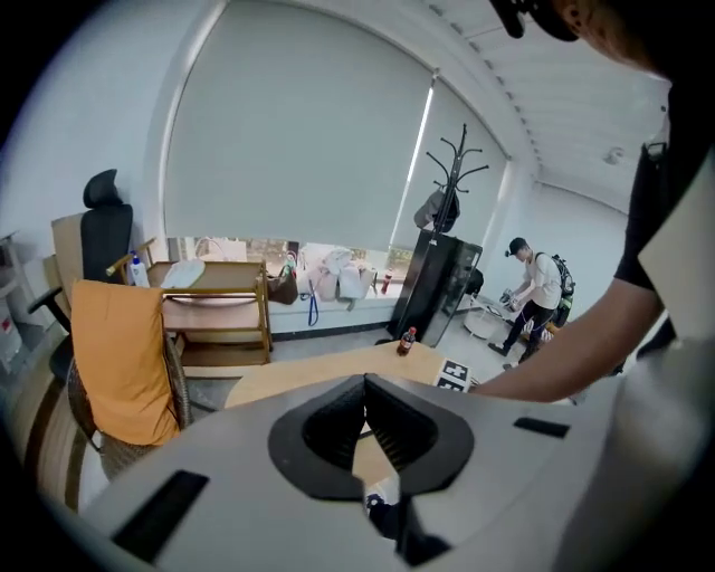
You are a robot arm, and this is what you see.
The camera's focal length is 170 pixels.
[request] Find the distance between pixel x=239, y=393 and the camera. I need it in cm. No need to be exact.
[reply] The image puts pixel x=239, y=393 at a depth of 43cm.
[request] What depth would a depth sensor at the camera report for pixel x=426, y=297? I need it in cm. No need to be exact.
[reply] From the lens, pixel x=426, y=297 is about 121cm away.
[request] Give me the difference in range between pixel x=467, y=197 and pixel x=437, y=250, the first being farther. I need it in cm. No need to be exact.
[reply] In this image, pixel x=467, y=197 is behind pixel x=437, y=250 by roughly 54cm.
